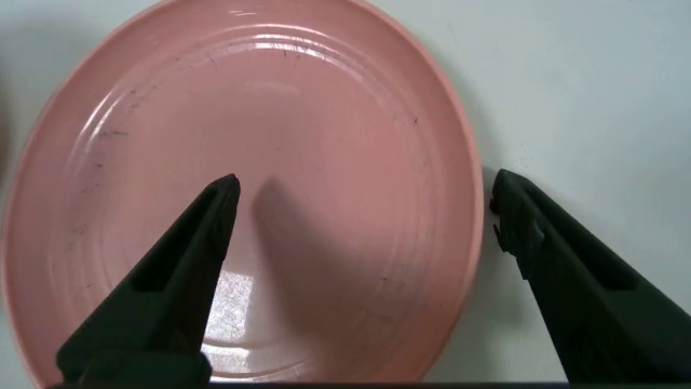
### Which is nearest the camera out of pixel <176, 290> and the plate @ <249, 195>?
Pixel <176, 290> is the nearer one.

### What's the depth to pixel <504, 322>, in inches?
Pixel <504, 322> sits about 4.7 in away.

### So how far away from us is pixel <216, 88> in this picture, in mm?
The depth is 147 mm.

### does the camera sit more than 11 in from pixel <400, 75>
No

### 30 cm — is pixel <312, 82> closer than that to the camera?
Yes

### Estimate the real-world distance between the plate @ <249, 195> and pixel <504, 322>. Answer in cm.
About 10.5 cm.

